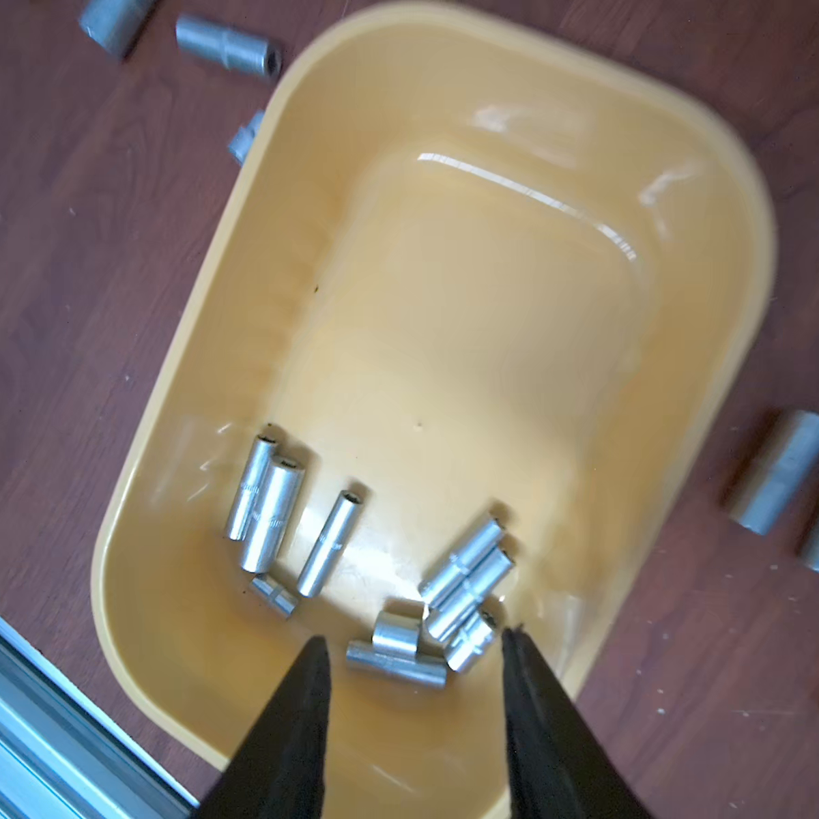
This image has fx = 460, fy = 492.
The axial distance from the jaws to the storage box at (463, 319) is 0.134 meters.
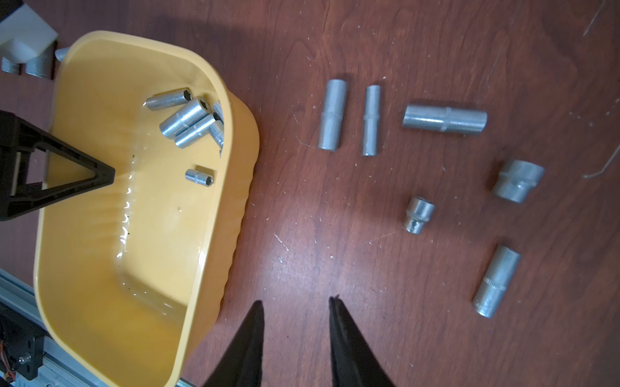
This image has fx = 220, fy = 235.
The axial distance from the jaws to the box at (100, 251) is 0.111 meters.
